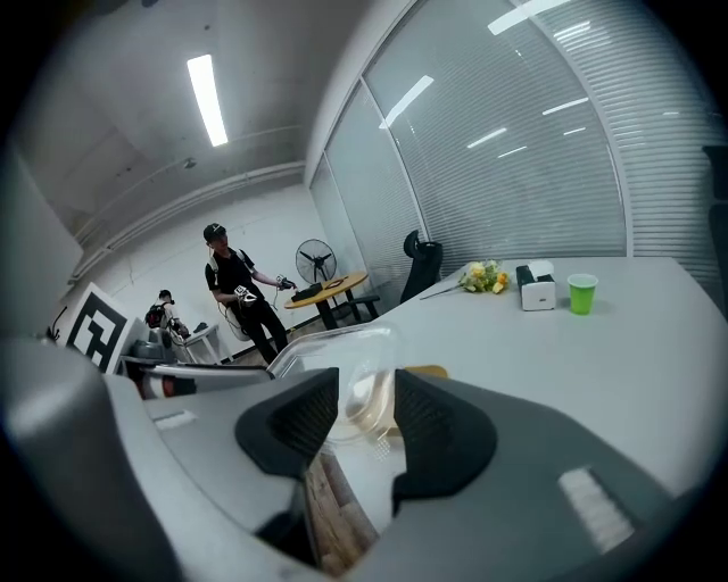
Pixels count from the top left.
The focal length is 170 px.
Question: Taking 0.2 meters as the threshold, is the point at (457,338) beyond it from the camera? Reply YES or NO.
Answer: YES.

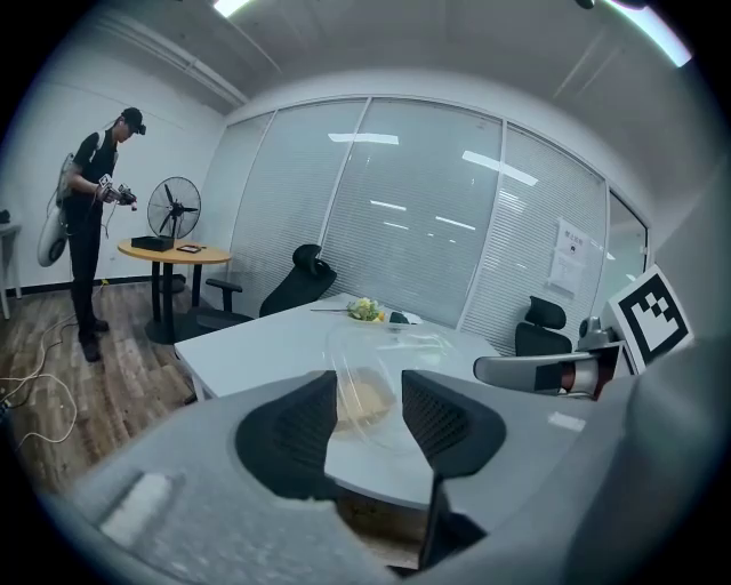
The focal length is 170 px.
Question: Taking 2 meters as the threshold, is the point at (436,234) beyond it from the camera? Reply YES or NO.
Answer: NO.

